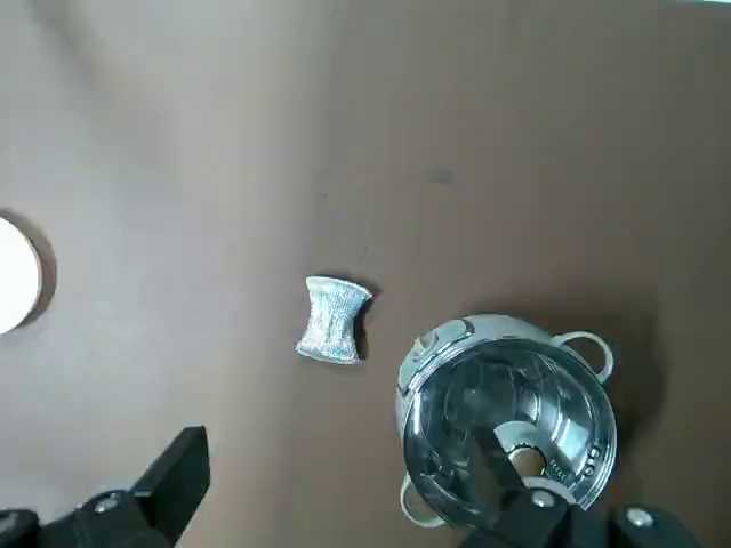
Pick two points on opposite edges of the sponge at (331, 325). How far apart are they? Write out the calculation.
Real span ≈ 12.0 cm
Edge pixels: (325, 361), (341, 279)
Apparent span = √((341 - 325)² + (361 - 279)²) = 84 px
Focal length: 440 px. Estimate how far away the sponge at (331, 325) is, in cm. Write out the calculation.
Distance = focal length × real span / apparent span = 440 × 12.0 / 84 = 62.9 cm
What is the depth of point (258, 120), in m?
0.61
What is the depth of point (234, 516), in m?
0.67
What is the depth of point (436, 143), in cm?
60.5
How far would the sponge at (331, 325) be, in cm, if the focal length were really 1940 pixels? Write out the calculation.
Distance = focal length × real span / apparent span = 1940 × 12.0 / 84 = 277.1 cm
